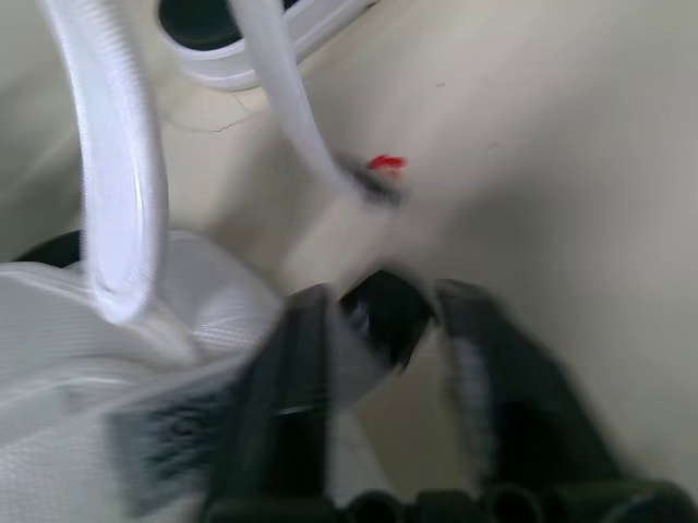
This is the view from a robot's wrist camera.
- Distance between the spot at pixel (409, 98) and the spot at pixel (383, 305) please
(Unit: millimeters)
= 92
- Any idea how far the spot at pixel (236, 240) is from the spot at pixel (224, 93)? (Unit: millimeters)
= 76
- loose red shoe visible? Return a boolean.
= False
